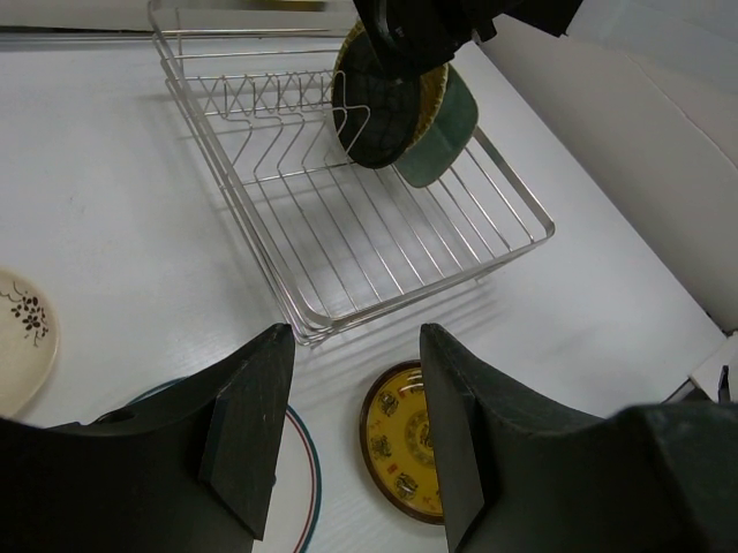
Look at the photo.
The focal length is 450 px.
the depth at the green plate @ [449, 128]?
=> 501 millimeters.
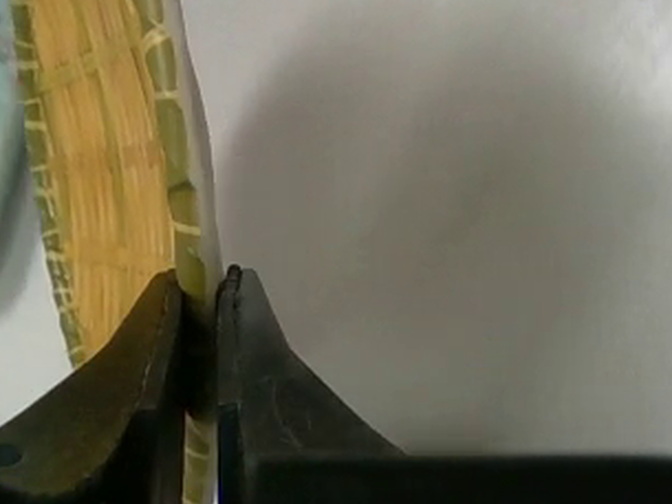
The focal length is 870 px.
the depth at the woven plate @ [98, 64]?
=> 192 millimeters.
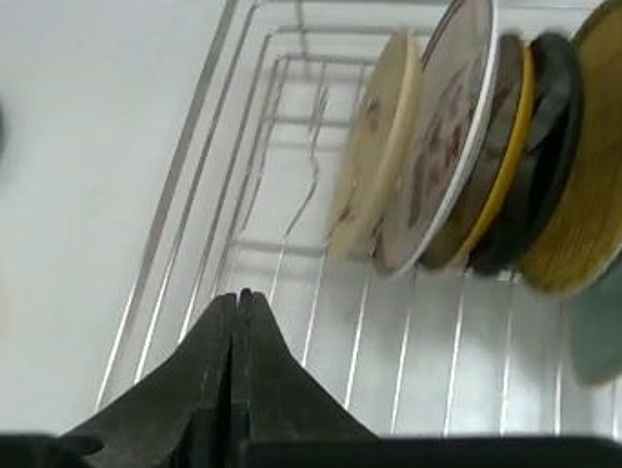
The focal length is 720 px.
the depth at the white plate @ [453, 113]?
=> 380 millimeters.
